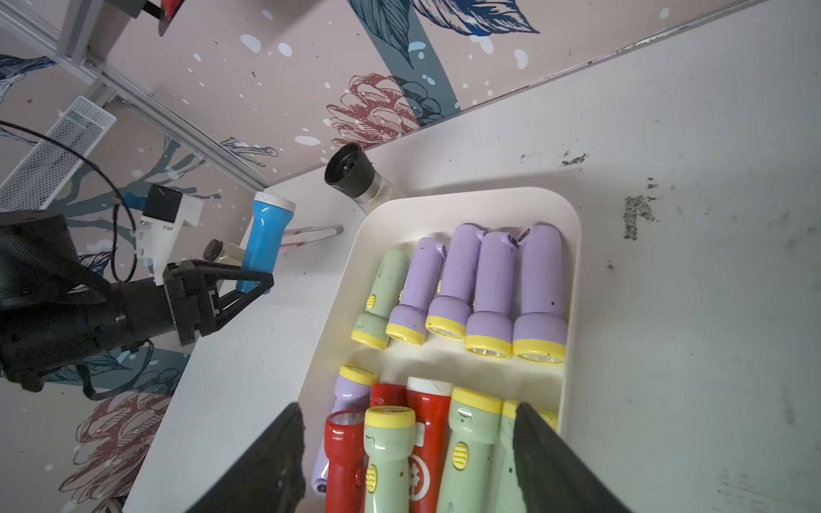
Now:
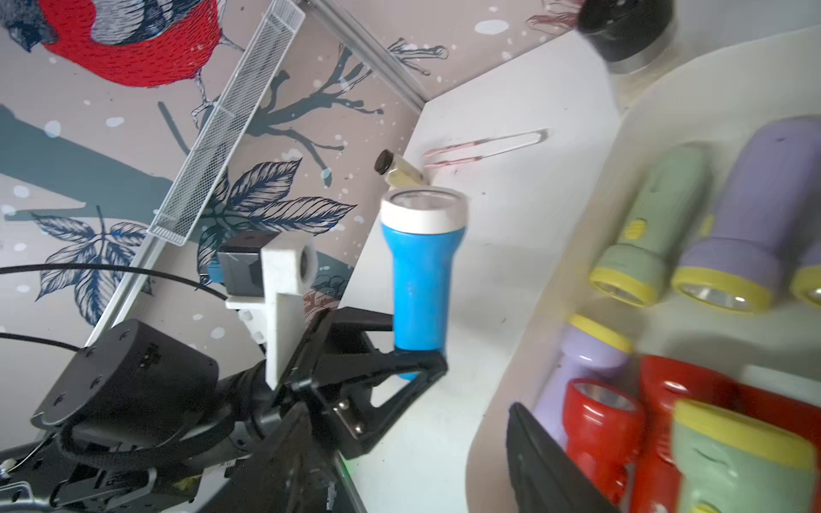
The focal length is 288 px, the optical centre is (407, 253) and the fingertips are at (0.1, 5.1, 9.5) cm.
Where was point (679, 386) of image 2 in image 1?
[380, 399]
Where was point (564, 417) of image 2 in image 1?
[324, 445]
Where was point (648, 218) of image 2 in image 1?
[376, 294]
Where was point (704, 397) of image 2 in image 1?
[390, 402]
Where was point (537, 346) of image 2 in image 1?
[319, 395]
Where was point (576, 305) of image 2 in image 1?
[345, 358]
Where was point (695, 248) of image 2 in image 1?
[392, 311]
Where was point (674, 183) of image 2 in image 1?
[388, 271]
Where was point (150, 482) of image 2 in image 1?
out of view
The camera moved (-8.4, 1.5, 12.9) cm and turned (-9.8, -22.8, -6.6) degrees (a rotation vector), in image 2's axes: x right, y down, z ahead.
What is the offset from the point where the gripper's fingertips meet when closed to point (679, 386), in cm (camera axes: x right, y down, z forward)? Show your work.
Same point in image 1: (380, 399)
Lens distortion: small
Corrected for the turn = (380, 399) rotated by (9.8, 22.8, 6.6) degrees = (482, 347)
Disparity in x = 482 - 679 = -197 px
Pixels from centre = 482 - 407 = 75 px
Depth = (focal length × move right - pixels from centre × move ahead) / disparity = (288 × (-8.4) - 75 × 12.9) / (-197) = (-2419.2 - 967.5) / (-197) = -3386.7 / (-197) = 17.2 cm
Right of the camera ≈ 16.3 cm
Down from the camera ≈ 7.4 cm
Offset = (right, down, depth) - fingertips = (16.3, 7.4, 17.2) - (0.1, 5.1, 9.5) = (16.2, 2.3, 7.7) cm
Would the fingertips close on that exact spot? no
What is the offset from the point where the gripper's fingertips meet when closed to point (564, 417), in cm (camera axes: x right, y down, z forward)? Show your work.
Same point in image 1: (324, 445)
Lens distortion: small
Corrected for the turn = (324, 445) rotated by (9.8, 22.8, 6.6) degrees = (427, 371)
Disparity in x = 427 - 564 = -137 px
Pixels from centre = 427 - 407 = 20 px
Depth = (focal length × move right - pixels from centre × move ahead) / disparity = (288 × (-8.4) - 20 × 12.9) / (-137) = (-2419.2 - 258) / (-137) = -2677.2 / (-137) = 19.5 cm
Right of the camera ≈ 10.5 cm
Down from the camera ≈ 10.3 cm
Offset = (right, down, depth) - fingertips = (10.5, 10.3, 19.5) - (0.1, 5.1, 9.5) = (10.4, 5.2, 10.0) cm
Would the fingertips close on that exact spot? no
